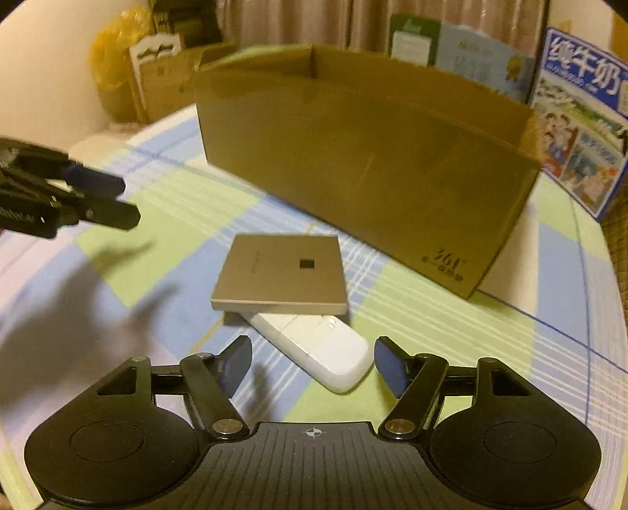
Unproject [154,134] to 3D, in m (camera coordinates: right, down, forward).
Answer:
(-0.279, -0.241, 0.422)

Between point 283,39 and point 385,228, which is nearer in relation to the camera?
point 385,228

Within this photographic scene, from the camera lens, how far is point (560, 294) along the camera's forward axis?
0.22m

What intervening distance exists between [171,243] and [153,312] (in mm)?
76

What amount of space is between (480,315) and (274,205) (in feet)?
0.70

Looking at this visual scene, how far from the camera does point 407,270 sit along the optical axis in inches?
9.18

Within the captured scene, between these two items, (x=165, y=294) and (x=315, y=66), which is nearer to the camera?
(x=165, y=294)

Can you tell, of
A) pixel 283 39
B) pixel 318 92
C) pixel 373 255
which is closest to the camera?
pixel 318 92

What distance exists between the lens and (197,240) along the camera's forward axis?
0.25m

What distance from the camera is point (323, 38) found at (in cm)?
117.4

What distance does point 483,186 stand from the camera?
0.489ft

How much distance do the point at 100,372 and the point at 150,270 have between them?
0.10 meters

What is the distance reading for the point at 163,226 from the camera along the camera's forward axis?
262 millimetres

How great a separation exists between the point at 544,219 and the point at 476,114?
16.5cm

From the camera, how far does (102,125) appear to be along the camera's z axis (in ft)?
3.98

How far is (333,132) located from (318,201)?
72mm

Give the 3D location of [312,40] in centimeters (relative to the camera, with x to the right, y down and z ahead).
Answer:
(-0.6, -122.1, 120.3)

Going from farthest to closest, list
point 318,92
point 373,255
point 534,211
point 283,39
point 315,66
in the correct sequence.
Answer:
point 283,39
point 315,66
point 534,211
point 373,255
point 318,92

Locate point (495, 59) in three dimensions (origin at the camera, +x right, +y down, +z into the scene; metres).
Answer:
(0.299, -0.347, 0.315)

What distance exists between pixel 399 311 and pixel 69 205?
8.82 inches

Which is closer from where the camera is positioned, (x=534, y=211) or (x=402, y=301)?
(x=402, y=301)

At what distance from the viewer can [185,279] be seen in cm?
21.9

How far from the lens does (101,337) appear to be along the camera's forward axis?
0.18 m
